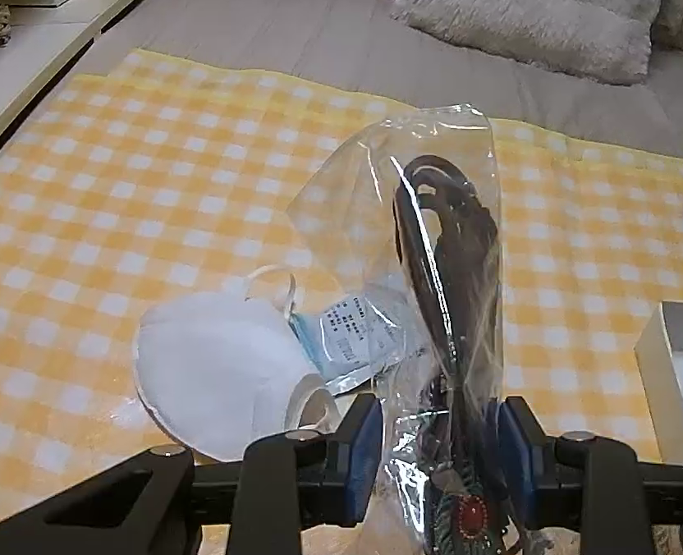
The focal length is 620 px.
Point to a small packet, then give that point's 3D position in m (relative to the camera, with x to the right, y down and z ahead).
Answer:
(353, 333), at (0.007, 0.036, 0.392)

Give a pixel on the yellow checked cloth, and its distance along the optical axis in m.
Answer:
(74,243), 0.429 m

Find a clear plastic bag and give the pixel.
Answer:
(443, 243)

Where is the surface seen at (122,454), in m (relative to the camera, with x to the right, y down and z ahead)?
(-0.126, 0.099, 0.322)

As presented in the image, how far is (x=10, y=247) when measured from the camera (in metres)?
0.414

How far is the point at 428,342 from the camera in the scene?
5.44 inches

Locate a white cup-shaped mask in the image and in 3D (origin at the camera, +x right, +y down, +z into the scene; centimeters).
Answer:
(213, 366), at (-7.1, 4.9, 33.4)

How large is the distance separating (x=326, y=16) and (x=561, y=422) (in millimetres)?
620

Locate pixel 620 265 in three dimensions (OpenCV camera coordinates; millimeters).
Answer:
(237, -9, 487)

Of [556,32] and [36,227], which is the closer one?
[36,227]

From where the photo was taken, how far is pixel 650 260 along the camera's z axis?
49.2 centimetres

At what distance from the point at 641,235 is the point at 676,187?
0.347ft

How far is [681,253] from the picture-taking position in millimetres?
501

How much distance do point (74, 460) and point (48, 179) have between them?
0.856ft

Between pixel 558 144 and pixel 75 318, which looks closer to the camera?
pixel 75 318

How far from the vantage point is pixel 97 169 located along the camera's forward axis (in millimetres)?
490

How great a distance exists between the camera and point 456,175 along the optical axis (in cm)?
15.5

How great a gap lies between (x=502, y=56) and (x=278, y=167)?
0.396 metres

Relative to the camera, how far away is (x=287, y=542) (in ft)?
0.230

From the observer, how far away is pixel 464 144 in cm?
16.0

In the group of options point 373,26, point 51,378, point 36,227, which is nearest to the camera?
point 51,378
